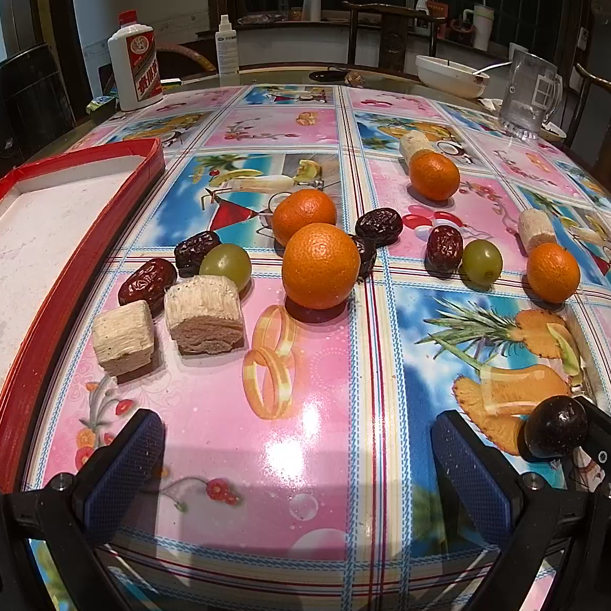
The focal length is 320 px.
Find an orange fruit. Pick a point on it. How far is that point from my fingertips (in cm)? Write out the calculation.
Where the fingertips would meet: at (298, 402), depth: about 13.1 cm
Orange fruit: at (320, 264), depth: about 12.1 cm
Forward = object depth - fingertip depth = 12.1 - 13.1 = -1.0 cm
Right of the fingertips: about 0.9 cm
Down from the fingertips: about -5.5 cm
Distance = sqrt(forward^2 + right^2 + down^2) = sqrt((-1.0)^2 + 0.9^2 + (-5.5)^2) = 5.7 cm
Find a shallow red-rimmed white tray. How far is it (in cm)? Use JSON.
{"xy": [22, 302], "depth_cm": 14.4}
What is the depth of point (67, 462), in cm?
9.8
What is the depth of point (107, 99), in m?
0.40
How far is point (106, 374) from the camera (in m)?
0.12
